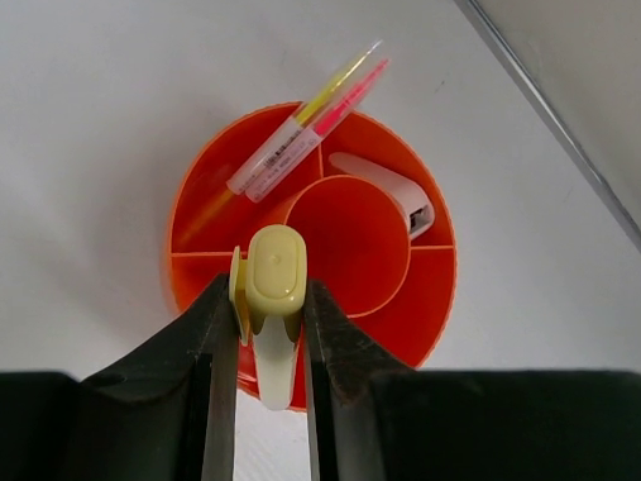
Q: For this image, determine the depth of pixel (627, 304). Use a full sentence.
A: The distance between the lens and pixel (627, 304) is 44.2 centimetres.
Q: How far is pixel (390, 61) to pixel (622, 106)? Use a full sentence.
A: Pixel (390, 61) and pixel (622, 106) sit about 20.3 centimetres from each other.
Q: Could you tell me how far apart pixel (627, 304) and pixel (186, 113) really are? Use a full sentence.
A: distance from pixel (627, 304) to pixel (186, 113) is roughly 40.0 centimetres
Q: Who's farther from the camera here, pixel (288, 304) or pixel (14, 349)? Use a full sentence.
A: Out of pixel (288, 304) and pixel (14, 349), the one further from the camera is pixel (14, 349).
